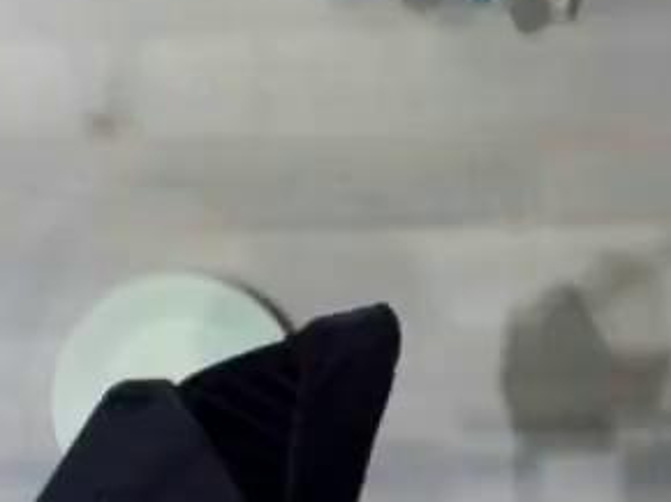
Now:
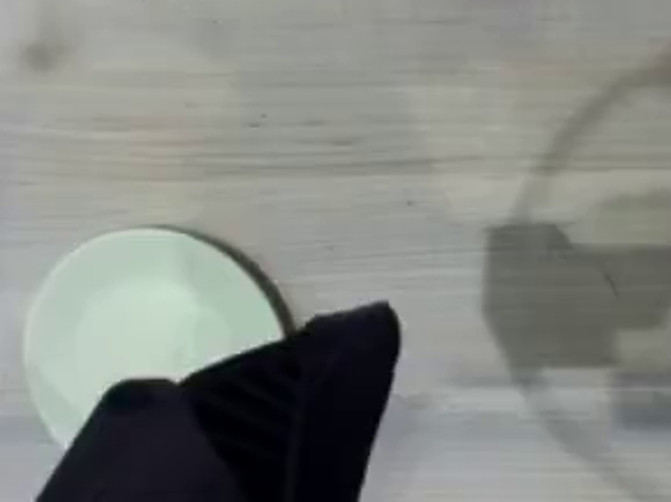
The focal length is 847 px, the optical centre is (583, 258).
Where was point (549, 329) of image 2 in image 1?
[555, 377]
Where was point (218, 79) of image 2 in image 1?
[263, 143]
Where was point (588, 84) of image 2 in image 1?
[596, 149]
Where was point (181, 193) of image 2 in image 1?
[219, 245]
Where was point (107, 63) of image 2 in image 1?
[164, 128]
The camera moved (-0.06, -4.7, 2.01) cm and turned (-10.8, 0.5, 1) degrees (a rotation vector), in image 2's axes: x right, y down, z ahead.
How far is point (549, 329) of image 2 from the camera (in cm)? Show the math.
Match in image 1: (555, 377)
Lens distortion: small
Corrected for the turn = (555, 377) rotated by (10.8, -0.5, -1) degrees = (549, 217)
Parallax in y = 217 − 329 = -112 px
Pixels from centre = 217 − 258 = -41 px
Depth = (focal length × move down − pixels from centre × move ahead) ÷ parallax = (847 × (-4.7) − (-41) × 2.01) ÷ (-112) = (-3980.9 − (-82.41)) ÷ (-112) = -3898.49 ÷ (-112) = 34.8 cm
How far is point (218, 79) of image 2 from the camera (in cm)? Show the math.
Match in image 1: (263, 143)
Lens distortion: small
Corrected for the turn = (263, 143) rotated by (10.8, -0.5, -1) degrees = (237, -21)
Parallax in y = -21 − 79 = -100 px
Pixels from centre = -21 − 258 = -279 px
Depth = (focal length × move down − pixels from centre × move ahead) ÷ parallax = (847 × (-4.7) − (-279) × 2.01) ÷ (-100) = (-3980.9 − (-560.79)) ÷ (-100) = -3420.11 ÷ (-100) = 34.2 cm
